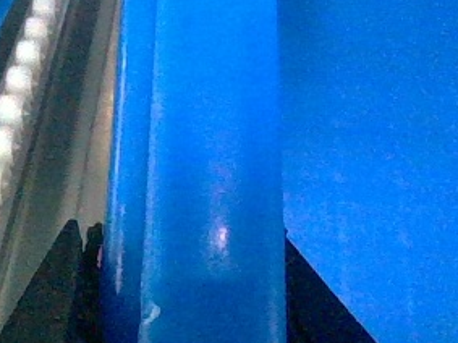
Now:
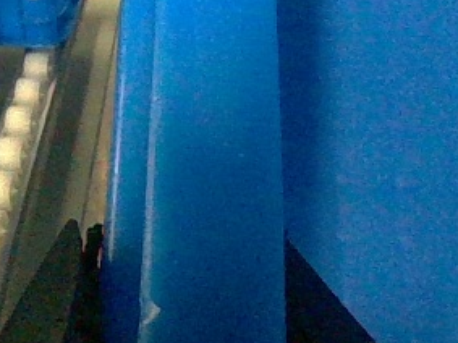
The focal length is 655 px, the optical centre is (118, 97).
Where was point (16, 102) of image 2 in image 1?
out of view
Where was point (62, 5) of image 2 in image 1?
out of view
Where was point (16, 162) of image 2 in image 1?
[50, 13]
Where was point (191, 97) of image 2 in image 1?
moved
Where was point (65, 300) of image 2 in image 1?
on the gripper
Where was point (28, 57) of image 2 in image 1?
out of view
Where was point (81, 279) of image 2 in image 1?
on the gripper
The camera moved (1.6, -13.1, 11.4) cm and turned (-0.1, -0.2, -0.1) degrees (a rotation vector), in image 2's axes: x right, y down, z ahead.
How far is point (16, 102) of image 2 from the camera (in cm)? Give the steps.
Same point in image 1: out of view, so can't triangulate
Estimated depth ≈ 55.4 cm
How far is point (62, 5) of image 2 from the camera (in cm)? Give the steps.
Same point in image 1: out of view, so can't triangulate
Estimated depth ≈ 58.2 cm
